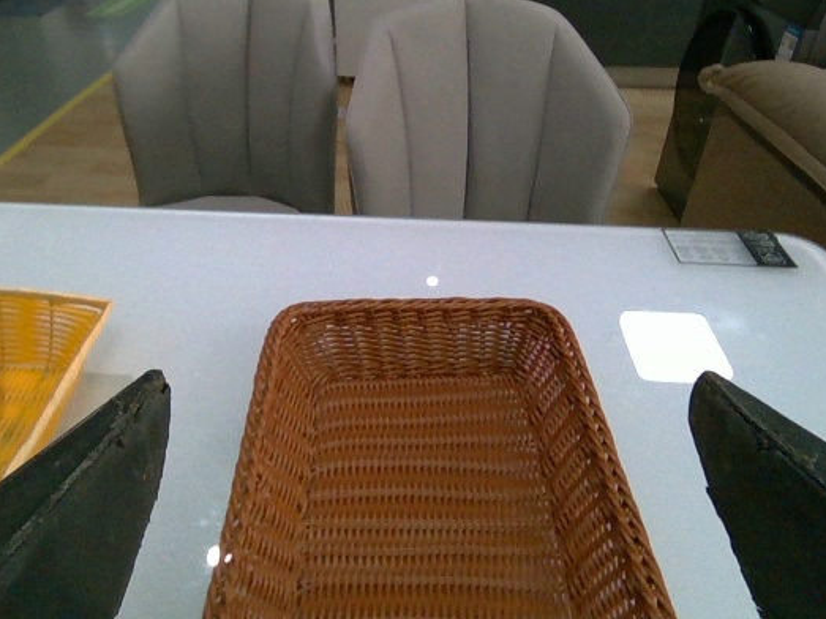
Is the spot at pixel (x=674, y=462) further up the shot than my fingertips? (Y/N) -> N.
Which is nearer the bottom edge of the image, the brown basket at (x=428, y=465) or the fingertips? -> The brown basket at (x=428, y=465) is nearer the bottom of the image than the fingertips.
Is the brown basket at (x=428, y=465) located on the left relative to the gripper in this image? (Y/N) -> N.
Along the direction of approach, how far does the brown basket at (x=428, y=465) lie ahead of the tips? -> About 255 mm along the axis.
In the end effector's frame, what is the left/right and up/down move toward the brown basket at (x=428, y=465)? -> It's 30 mm to the right and 312 mm down.
